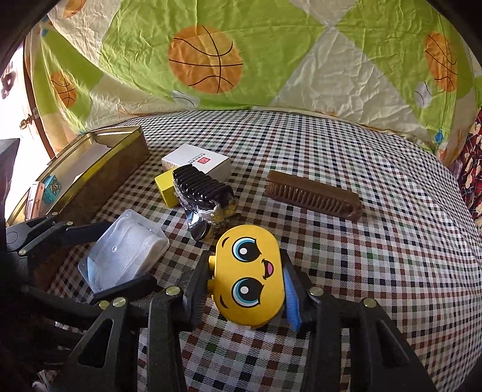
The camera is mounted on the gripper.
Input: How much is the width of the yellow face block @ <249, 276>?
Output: 1.5 in
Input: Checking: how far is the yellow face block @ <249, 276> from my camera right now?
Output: 3.7 in
